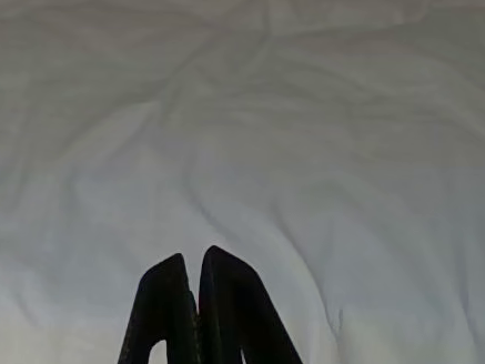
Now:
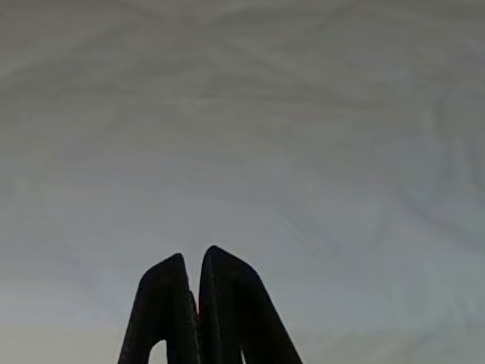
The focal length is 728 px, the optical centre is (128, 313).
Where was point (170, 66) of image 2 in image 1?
out of view
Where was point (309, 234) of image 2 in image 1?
out of view
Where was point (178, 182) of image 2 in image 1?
out of view
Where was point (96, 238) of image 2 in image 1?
out of view
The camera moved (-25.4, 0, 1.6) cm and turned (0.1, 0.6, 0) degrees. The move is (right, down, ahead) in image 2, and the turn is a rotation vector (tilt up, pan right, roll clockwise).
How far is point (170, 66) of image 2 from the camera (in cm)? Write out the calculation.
Same point in image 1: out of view, so can't triangulate
Estimated depth ≈ 49.1 cm
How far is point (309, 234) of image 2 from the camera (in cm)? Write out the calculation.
Same point in image 1: out of view, so can't triangulate
Estimated depth ≈ 38.1 cm
